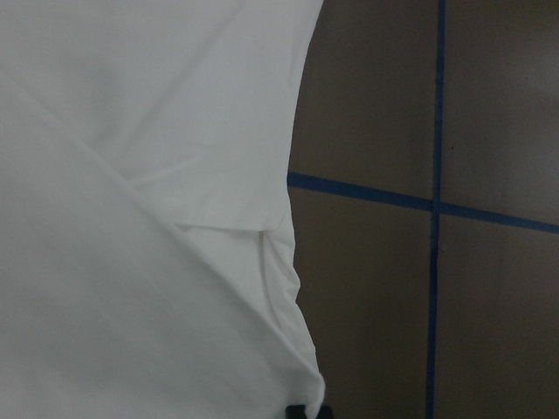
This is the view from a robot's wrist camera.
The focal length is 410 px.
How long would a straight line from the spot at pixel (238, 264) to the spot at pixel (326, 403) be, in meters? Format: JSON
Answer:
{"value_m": 0.118}
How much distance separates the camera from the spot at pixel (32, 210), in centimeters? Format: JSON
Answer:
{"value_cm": 18.1}
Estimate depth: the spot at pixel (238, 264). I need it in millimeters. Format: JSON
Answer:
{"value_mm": 246}
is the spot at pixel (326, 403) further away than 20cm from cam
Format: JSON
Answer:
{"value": true}
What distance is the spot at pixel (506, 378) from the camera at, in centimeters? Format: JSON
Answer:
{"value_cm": 39.8}
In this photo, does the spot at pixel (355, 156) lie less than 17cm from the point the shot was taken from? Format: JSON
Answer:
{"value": false}
